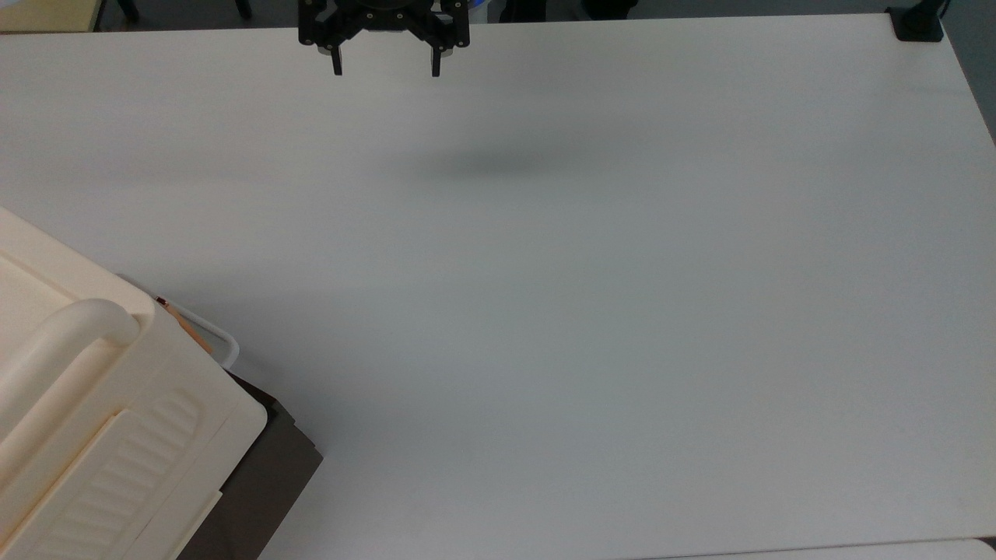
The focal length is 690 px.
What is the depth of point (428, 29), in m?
0.620
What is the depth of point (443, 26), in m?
0.643
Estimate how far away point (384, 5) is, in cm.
55.5
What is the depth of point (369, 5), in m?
0.558
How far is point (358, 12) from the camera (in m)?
0.593
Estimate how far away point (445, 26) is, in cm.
64.3
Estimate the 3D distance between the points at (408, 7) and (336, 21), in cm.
7.1
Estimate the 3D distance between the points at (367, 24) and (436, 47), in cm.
7.2
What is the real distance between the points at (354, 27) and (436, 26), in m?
0.080
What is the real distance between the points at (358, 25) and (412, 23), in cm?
4.6
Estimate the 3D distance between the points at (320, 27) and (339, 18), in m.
0.023
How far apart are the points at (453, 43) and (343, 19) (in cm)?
10.1
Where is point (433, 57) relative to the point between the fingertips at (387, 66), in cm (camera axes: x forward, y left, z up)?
-2.3, -4.8, 0.1
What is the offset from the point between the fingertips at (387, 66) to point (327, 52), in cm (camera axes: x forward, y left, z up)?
-3.4, 5.0, 0.2
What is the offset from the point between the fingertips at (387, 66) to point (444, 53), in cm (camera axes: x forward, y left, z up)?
-2.2, -5.8, 0.6
